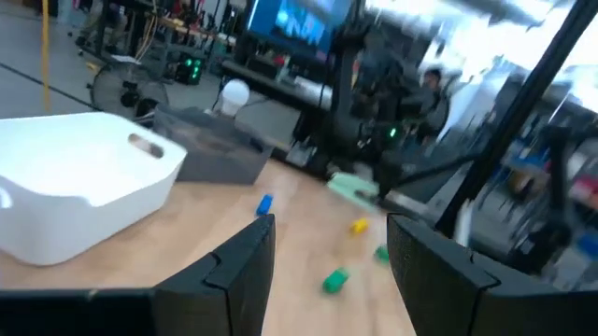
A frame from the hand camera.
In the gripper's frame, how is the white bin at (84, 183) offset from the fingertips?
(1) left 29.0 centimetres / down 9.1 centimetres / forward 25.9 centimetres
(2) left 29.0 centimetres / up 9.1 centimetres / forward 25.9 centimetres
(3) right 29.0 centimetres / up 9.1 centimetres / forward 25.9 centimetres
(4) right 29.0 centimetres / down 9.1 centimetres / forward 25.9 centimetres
(1)

